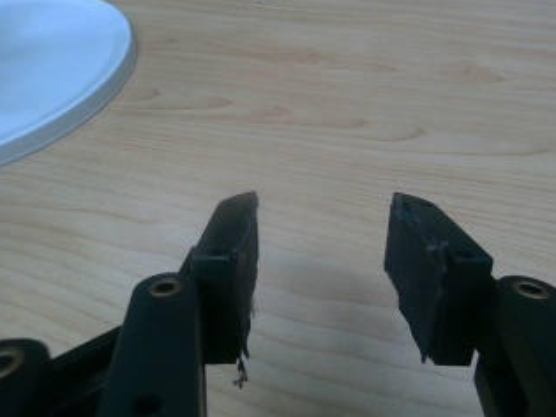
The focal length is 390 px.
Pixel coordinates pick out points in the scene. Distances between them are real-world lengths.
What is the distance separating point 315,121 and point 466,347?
169mm

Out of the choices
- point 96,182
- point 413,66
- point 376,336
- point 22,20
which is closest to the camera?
point 376,336

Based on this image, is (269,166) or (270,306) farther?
(269,166)

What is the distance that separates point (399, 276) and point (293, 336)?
0.07 metres

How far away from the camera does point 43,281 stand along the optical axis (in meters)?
0.17

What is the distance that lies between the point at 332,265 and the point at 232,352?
9.3cm

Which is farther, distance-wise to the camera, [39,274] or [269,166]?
[269,166]

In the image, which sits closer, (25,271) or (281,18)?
(25,271)

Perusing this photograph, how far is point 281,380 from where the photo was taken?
0.457 feet

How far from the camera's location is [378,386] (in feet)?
0.45

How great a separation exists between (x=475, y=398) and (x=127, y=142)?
8.20 inches

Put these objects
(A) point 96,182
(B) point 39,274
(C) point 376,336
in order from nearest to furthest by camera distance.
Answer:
1. (C) point 376,336
2. (B) point 39,274
3. (A) point 96,182

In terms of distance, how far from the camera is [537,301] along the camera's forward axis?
6.5 centimetres

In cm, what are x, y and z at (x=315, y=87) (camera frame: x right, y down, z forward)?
(2.4, -7.7, 24.4)

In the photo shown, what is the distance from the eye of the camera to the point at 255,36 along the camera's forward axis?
0.941ft

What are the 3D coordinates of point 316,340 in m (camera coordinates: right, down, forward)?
(0.015, 0.051, 0.147)

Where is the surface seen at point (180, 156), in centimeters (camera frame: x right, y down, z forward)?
(-5.3, -2.9, 21.3)

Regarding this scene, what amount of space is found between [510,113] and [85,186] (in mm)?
241

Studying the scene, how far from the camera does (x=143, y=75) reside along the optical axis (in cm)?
26.3

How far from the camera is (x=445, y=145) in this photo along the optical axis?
0.677 ft

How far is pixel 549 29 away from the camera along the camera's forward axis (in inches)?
10.71

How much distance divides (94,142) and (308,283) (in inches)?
5.97

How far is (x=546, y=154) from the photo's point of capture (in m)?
0.20
